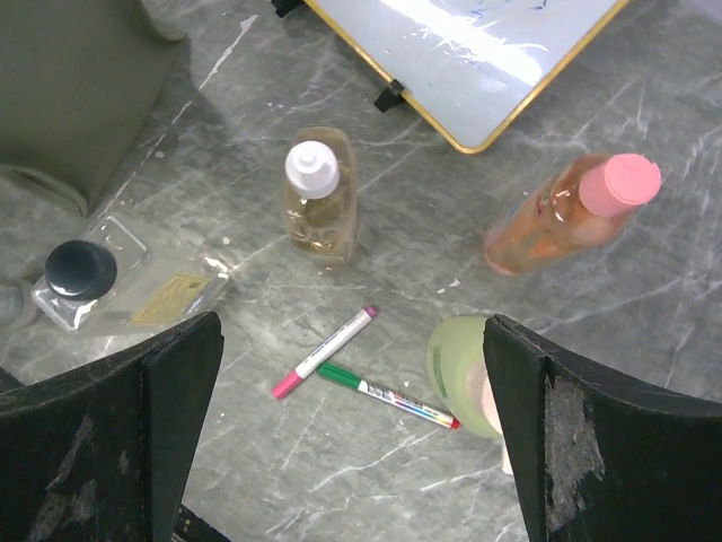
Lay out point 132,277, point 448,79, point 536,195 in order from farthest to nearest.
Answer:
point 448,79 > point 536,195 > point 132,277

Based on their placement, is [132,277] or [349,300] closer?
[132,277]

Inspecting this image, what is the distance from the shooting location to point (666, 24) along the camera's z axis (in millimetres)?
460

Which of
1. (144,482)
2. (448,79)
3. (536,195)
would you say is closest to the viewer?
(144,482)

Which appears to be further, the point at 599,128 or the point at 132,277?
the point at 599,128

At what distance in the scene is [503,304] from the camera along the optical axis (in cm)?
43.1

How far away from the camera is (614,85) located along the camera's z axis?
0.454 meters

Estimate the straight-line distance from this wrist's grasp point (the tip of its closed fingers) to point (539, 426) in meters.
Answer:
0.066

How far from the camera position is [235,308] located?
42.9 cm

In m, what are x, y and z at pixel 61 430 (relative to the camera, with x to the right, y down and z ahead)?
(-0.047, 0.025, 0.067)

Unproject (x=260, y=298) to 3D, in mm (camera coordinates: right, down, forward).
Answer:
(-106, 30, 430)

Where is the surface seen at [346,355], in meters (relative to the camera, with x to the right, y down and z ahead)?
(-0.022, 0.083, 0.425)

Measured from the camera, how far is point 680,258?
43.7 cm

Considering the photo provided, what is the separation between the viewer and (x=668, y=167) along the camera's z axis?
44.6 centimetres

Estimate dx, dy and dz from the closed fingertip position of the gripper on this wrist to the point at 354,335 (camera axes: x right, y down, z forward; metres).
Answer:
(-0.011, 0.048, 0.277)

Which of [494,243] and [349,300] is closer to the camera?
[494,243]

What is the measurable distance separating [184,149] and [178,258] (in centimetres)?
18.5

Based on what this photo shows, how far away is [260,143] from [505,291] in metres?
0.285

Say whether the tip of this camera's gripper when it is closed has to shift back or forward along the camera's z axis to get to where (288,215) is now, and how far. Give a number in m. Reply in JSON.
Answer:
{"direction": "forward", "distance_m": 0.138}

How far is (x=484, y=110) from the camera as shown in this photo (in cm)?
40.2

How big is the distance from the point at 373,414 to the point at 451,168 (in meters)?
0.252

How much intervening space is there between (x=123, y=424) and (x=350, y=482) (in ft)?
1.219

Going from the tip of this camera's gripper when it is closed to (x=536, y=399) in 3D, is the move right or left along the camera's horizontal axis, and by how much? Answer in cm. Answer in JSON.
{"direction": "right", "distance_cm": 4.4}

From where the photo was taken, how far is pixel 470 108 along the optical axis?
406 mm

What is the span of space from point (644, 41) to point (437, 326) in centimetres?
37.1

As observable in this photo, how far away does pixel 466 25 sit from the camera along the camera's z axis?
0.386 meters

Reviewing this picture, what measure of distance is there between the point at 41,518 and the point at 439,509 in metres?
0.409
